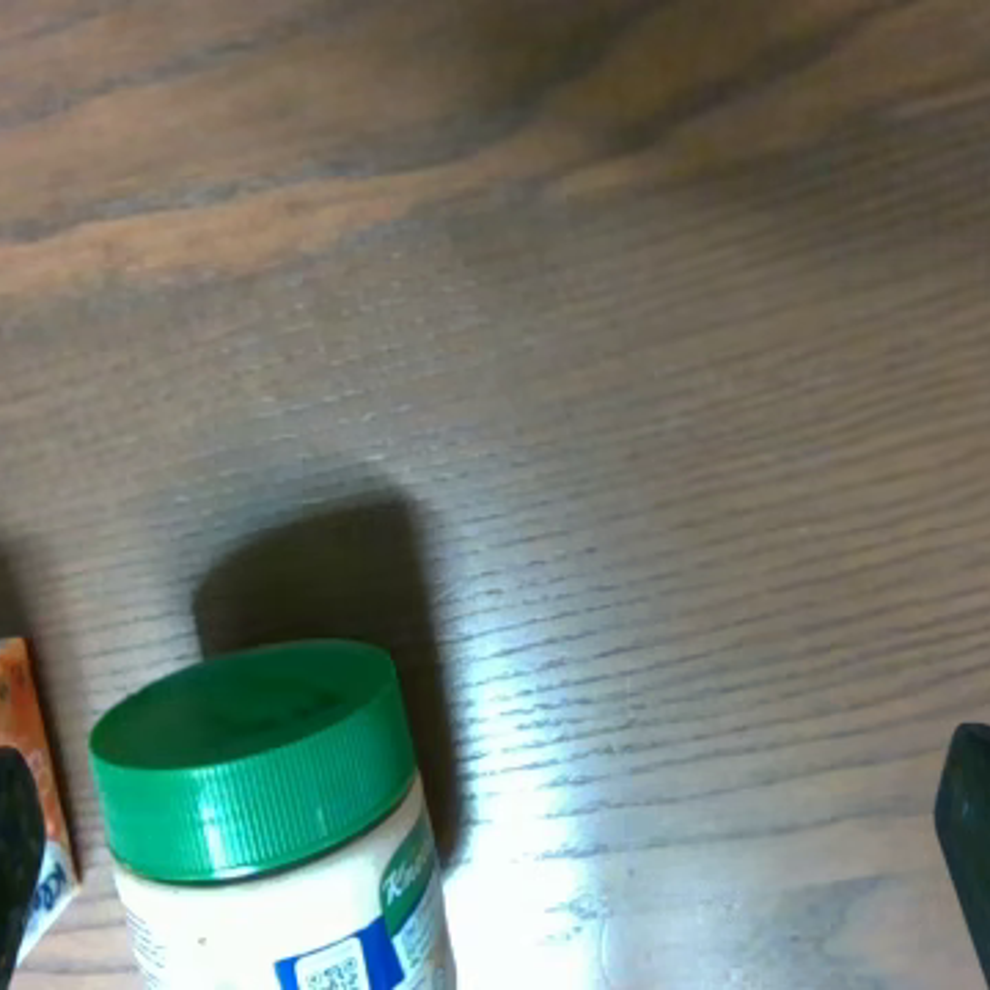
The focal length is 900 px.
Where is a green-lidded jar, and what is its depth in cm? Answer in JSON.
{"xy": [254, 765], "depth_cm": 15.8}
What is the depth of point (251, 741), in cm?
16.4
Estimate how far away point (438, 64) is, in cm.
19.8
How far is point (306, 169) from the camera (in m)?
0.204
